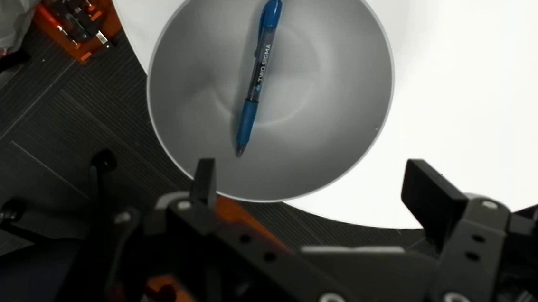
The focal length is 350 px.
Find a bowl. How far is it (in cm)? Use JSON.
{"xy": [354, 65], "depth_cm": 26.9}
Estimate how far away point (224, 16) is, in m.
0.254
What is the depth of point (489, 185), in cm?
36.6
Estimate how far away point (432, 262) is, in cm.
9.1
